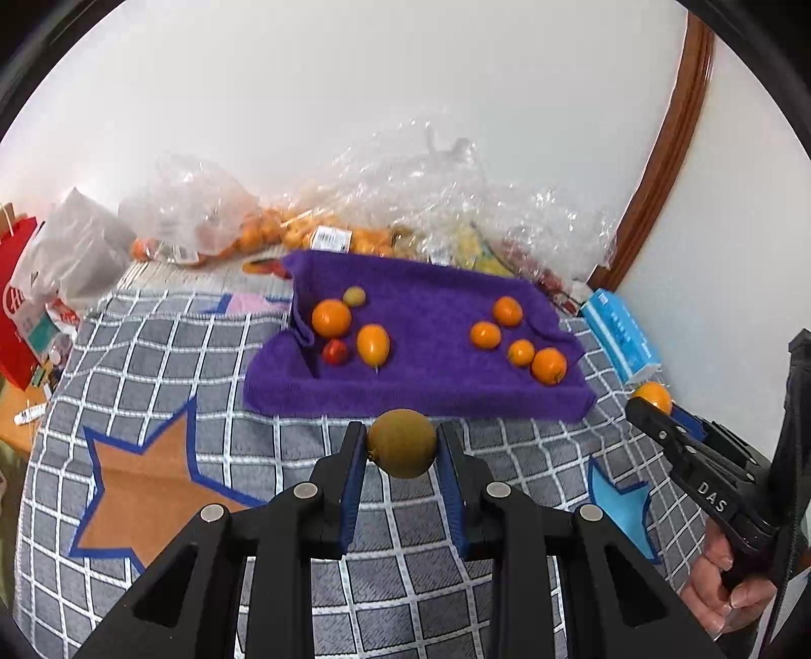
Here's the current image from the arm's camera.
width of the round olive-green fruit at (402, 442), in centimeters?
roughly 2.6 cm
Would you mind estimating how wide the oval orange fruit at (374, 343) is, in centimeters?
It's about 3.2 cm across.
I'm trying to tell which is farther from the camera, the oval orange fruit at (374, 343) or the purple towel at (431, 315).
That would be the purple towel.
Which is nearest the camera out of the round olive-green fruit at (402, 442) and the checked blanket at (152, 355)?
the round olive-green fruit
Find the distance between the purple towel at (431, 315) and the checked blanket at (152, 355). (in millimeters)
Looks like 325 mm.
